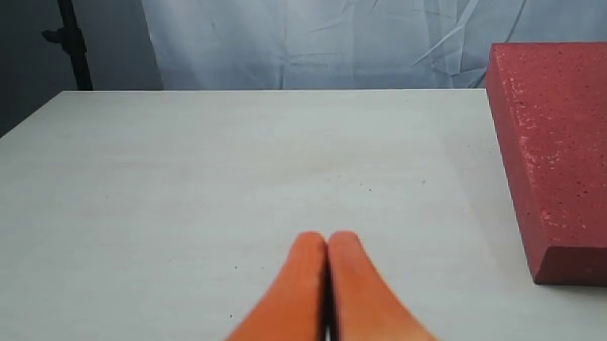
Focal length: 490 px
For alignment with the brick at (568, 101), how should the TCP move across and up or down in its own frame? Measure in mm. 212 millimeters right; 50 millimeters down
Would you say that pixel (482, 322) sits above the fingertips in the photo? no
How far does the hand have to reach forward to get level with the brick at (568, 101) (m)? 0.317 meters
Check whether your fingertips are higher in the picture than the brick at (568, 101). no
